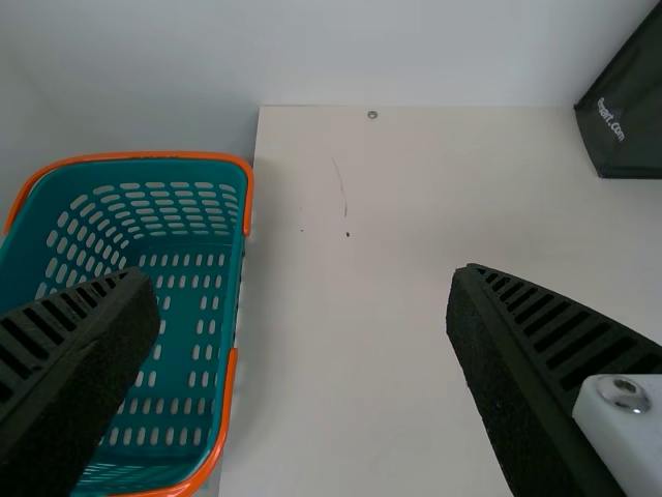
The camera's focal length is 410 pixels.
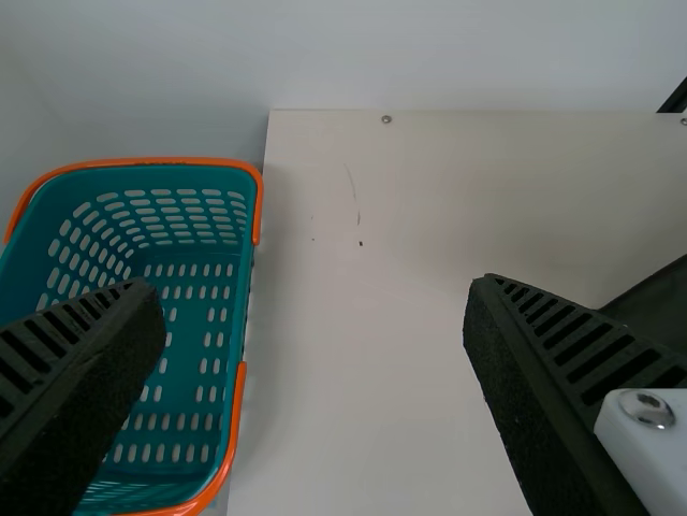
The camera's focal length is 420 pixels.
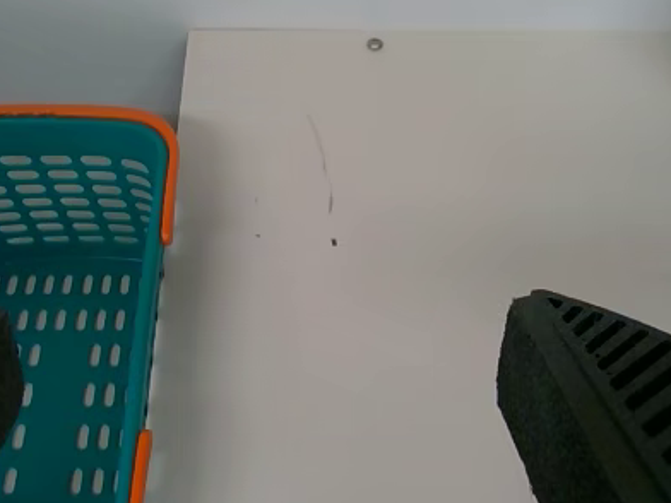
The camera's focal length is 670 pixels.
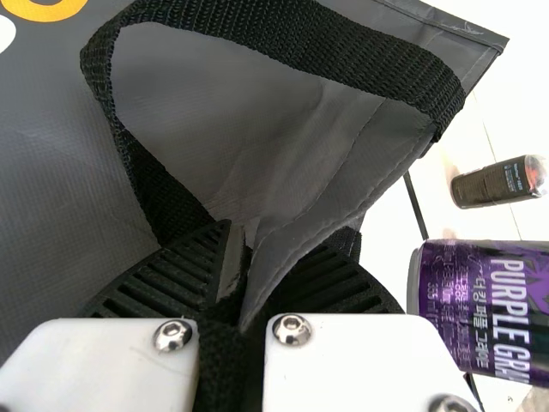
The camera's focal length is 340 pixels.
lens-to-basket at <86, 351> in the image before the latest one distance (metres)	0.597
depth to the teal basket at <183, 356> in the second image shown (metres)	0.578
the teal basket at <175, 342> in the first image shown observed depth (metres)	0.579
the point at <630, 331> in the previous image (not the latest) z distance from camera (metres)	0.099
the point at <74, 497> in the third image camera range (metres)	0.535
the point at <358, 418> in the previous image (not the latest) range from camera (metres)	0.439
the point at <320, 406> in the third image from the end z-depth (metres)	0.413
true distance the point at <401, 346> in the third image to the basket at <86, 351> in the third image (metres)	0.304
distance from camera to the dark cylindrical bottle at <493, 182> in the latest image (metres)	0.505
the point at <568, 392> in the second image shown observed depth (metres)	0.073
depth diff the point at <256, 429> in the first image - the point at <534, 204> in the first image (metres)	-0.128
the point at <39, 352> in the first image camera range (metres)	0.081
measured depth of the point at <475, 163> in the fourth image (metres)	0.628
